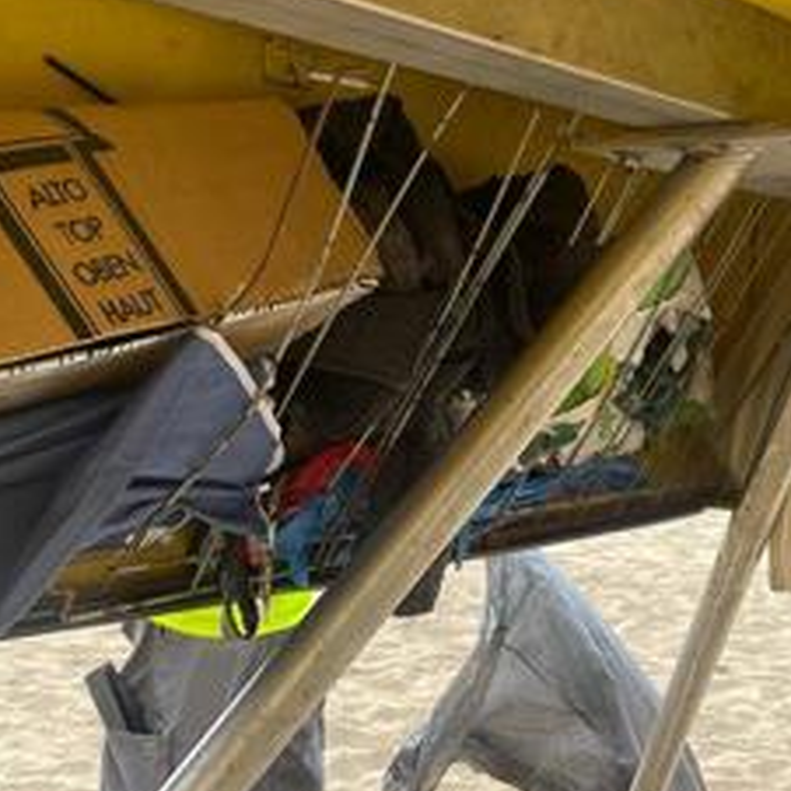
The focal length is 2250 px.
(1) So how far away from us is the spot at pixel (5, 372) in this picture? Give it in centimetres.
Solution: About 165.6 cm.
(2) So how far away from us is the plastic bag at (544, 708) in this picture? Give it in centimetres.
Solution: About 314.9 cm.
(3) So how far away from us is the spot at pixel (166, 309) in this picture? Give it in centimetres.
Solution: About 174.6 cm.
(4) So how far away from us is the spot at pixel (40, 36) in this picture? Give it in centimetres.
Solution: About 181.8 cm.
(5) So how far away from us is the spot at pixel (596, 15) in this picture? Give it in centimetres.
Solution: About 173.5 cm.
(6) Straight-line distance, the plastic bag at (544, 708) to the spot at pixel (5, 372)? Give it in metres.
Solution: About 1.628 m.
